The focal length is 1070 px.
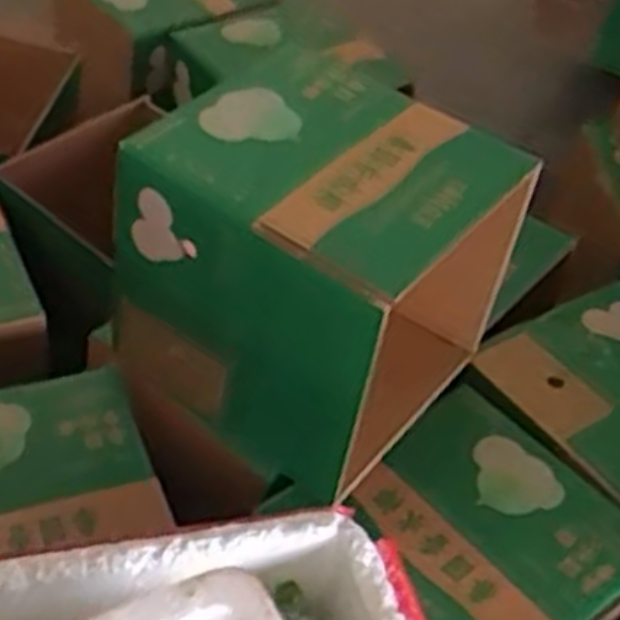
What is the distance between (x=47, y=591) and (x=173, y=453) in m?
0.37

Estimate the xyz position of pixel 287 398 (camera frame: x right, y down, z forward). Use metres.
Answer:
(-0.021, 0.081, 0.996)

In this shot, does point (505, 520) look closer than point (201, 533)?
No

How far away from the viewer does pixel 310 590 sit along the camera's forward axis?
815 mm

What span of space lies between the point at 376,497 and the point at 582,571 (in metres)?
0.20

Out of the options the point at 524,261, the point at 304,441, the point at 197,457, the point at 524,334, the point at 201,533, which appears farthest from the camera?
the point at 524,261

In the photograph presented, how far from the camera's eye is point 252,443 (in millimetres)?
1060

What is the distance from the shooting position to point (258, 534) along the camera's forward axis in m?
0.81

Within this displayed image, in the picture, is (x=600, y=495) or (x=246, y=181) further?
(x=600, y=495)

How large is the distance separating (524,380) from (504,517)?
195 mm

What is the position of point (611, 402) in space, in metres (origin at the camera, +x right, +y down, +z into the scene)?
(0.341, 0.104, 1.245)

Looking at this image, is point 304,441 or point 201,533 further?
point 304,441

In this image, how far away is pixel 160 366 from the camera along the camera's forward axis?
3.537 feet

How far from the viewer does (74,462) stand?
3.328 ft

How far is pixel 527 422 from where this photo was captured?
114.0 centimetres

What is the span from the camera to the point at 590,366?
1265 mm

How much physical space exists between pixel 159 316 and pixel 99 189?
30.0 cm

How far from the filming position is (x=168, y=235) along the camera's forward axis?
3.151 ft

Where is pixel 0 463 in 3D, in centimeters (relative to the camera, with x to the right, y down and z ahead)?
(-29.7, 14.8, 101.8)

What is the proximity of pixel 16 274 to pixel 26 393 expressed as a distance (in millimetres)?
178

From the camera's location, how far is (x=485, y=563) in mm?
998

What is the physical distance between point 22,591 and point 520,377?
2.063ft

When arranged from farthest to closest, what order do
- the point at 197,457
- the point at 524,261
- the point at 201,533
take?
the point at 524,261 → the point at 197,457 → the point at 201,533
